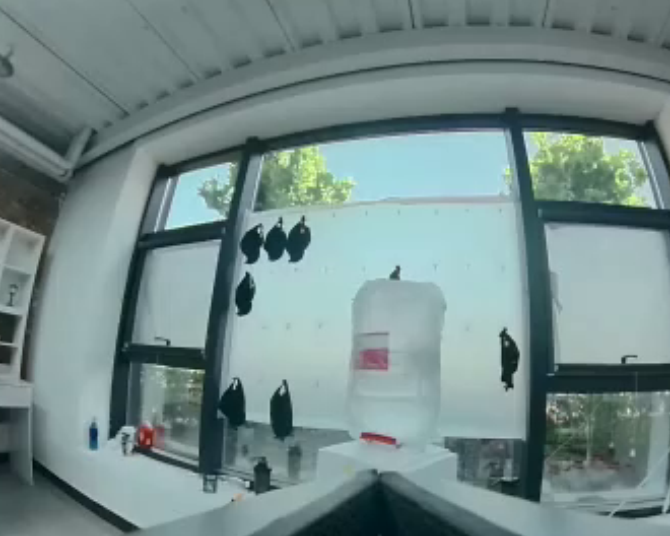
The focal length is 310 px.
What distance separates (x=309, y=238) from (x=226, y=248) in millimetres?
543

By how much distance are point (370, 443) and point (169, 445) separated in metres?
1.722

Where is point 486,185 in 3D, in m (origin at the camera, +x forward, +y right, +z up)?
(1.584, 0.830, 0.483)

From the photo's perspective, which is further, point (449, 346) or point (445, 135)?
point (445, 135)

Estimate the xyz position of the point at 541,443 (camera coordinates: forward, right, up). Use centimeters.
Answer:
(98.7, 87.5, -73.4)

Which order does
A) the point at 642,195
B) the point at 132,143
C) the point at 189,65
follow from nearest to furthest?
1. the point at 642,195
2. the point at 189,65
3. the point at 132,143

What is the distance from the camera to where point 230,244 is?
1.918m

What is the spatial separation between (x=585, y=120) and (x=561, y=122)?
0.170 meters

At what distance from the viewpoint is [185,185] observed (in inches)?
97.83

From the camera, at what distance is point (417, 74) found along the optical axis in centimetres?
156.1

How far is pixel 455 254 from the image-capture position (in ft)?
4.907

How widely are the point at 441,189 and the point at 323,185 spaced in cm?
72.7

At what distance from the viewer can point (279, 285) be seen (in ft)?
5.863

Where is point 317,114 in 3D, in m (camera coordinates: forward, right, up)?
(1.937, -0.124, 0.997)

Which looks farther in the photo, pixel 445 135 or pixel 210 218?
pixel 210 218

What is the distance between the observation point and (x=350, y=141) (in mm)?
2012

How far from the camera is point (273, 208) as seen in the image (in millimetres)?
2021

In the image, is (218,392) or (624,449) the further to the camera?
(218,392)

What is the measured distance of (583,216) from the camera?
1249 mm

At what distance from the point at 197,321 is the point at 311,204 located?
102.7cm

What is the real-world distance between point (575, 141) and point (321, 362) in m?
1.959

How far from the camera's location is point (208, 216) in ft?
7.316

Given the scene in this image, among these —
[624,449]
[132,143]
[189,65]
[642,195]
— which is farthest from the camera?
[132,143]
